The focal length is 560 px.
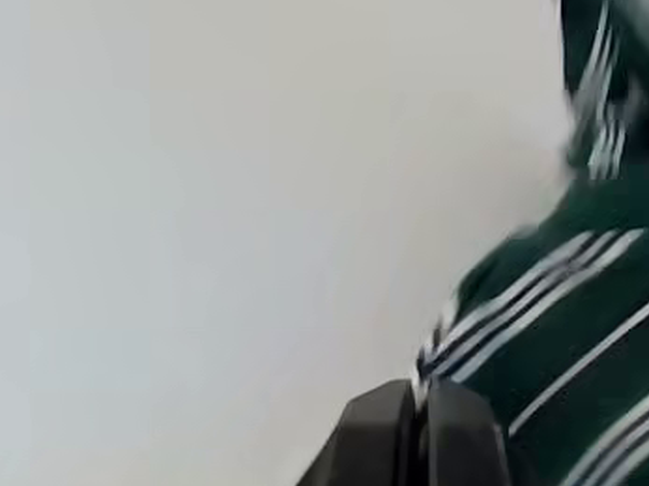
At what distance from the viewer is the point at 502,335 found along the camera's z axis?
0.355ft

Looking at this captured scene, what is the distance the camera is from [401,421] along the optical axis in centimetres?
7.2

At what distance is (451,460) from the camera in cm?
6.4

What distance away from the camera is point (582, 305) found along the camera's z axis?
0.101 meters

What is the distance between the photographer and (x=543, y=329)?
0.339ft

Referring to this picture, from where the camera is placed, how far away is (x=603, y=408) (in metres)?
0.091
